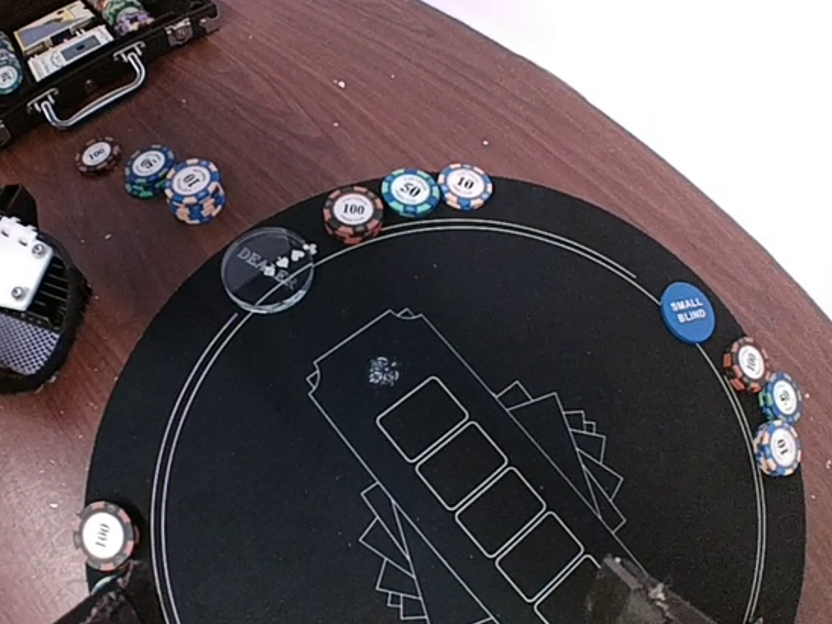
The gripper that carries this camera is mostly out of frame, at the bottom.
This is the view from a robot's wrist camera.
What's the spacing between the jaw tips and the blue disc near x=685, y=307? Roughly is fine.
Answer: It's 34 cm.
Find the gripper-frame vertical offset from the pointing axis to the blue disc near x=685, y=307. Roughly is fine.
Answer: The gripper should go 3 cm down.
